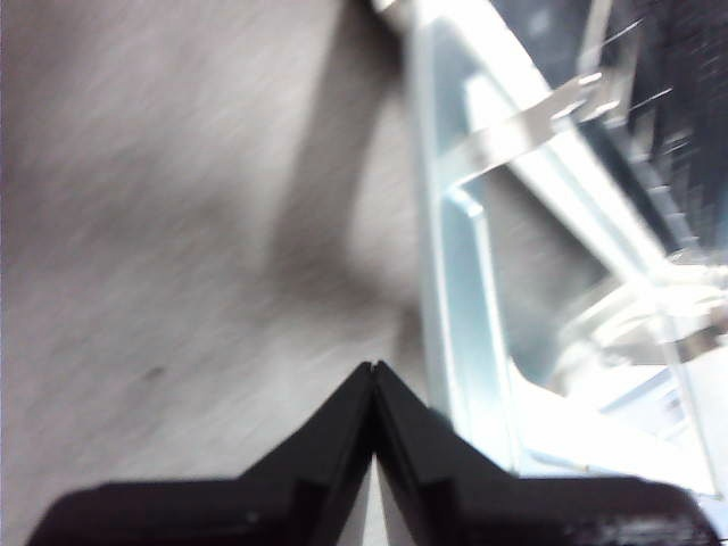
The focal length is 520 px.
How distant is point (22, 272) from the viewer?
131 mm

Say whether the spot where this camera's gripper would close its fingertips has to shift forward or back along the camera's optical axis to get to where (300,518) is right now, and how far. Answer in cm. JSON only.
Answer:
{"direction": "back", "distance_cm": 6.4}

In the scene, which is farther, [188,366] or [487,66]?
[487,66]

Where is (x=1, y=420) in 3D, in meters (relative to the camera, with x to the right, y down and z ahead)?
(-0.091, 0.036, 0.127)

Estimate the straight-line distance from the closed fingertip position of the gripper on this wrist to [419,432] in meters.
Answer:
0.032

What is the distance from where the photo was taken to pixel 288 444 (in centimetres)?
9.0

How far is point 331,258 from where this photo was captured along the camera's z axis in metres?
0.205

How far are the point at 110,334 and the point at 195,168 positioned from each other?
5.6 cm

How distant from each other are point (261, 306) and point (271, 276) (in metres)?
0.011

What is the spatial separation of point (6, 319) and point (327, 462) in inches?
3.80

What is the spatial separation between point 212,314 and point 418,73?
0.353ft

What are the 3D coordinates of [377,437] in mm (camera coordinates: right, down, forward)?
(1, 35, 112)

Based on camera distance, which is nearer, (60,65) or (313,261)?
(60,65)

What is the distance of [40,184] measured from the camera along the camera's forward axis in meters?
0.133

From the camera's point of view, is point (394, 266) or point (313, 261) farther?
point (394, 266)

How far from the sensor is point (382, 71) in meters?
0.226

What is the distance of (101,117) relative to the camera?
144 mm

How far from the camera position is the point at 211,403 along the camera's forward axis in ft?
0.550

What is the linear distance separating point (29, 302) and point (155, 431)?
5.1cm

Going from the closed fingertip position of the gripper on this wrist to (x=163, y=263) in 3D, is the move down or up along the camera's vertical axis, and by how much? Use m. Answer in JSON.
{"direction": "up", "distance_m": 0.033}

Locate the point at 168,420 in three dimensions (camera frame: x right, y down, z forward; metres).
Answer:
(-0.062, 0.045, 0.158)

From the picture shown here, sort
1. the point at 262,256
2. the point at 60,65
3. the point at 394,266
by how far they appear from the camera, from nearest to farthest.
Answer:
the point at 60,65 → the point at 262,256 → the point at 394,266

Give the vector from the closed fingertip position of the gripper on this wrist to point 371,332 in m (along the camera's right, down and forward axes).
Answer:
(-0.002, -0.004, 0.098)

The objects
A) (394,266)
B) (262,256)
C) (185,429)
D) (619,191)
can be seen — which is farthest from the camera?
(619,191)

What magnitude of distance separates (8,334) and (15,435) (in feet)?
0.083

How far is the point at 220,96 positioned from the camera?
6.70 inches

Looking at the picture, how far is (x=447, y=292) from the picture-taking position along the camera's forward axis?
0.518 ft
